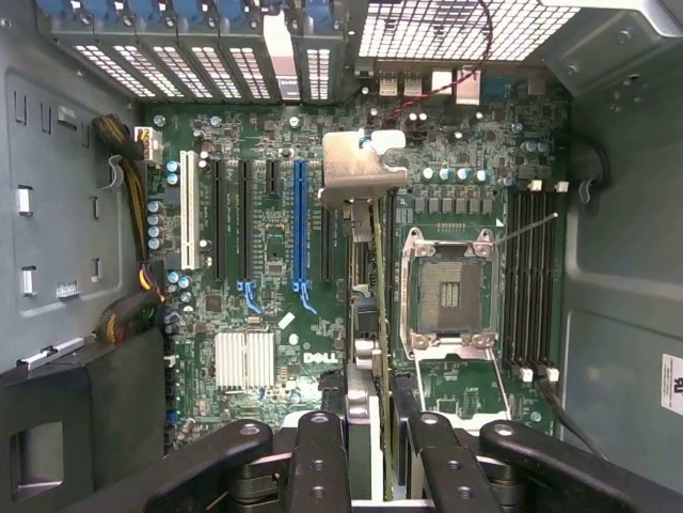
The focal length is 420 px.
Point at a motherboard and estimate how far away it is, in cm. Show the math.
Location: (257, 257)
Edges: (165, 268), (561, 252)
Size in pixels = sqrt((561 - 165)^2 + (268 - 252)^2) = 396 px
Real size ≈ 30.4 cm
Distance from the camera = focal length * real size / size in pixels = 420 * 30.4 / 396 = 32.2 cm
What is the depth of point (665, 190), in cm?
23.5
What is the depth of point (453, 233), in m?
0.32
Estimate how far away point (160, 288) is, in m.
0.31
